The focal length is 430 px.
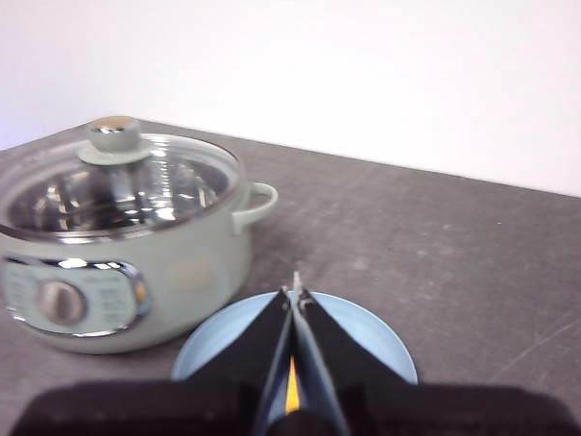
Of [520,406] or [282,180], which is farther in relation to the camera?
[282,180]

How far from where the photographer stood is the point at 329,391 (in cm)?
7.9

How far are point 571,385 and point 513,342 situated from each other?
6.0 centimetres

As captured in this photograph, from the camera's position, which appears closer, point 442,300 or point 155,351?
point 155,351

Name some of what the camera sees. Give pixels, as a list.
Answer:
- plate [363,336]

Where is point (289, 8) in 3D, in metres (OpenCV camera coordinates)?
(-0.002, -0.379, 0.781)

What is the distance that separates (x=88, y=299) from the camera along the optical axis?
1.140 feet

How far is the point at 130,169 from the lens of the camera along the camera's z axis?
435 mm

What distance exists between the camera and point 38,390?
0.37m

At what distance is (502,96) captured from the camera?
0.69 metres

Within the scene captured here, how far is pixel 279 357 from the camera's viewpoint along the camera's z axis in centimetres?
10.0

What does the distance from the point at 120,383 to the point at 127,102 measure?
111.6 centimetres

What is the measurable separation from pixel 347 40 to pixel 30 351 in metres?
0.66

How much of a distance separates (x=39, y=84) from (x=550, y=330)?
4.180ft

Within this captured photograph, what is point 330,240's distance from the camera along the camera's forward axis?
0.59 m

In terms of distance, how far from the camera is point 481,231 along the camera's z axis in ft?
2.00

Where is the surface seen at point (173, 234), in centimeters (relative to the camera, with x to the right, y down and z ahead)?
(-9.7, 1.4, 36.0)

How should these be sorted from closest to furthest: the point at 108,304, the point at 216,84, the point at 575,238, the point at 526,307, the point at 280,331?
the point at 280,331
the point at 108,304
the point at 526,307
the point at 575,238
the point at 216,84
